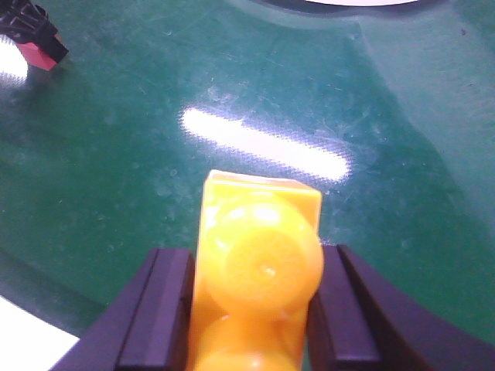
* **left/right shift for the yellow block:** 0.002 m to the right
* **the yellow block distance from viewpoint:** 0.086 m
